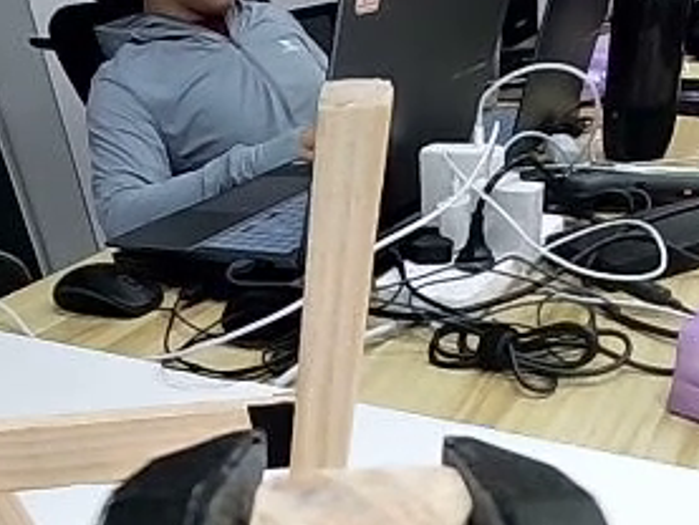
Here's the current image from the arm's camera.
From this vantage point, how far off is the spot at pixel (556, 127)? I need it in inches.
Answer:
Around 35.9 inches.
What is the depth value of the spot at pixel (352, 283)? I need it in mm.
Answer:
Maybe 185 millimeters.
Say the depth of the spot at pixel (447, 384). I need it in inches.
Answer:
Approximately 19.1 inches.
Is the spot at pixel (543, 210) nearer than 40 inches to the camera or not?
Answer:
Yes
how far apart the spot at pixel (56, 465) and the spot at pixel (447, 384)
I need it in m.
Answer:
Best guess: 0.310 meters.
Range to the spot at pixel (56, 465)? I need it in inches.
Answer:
8.3 inches, roughly.
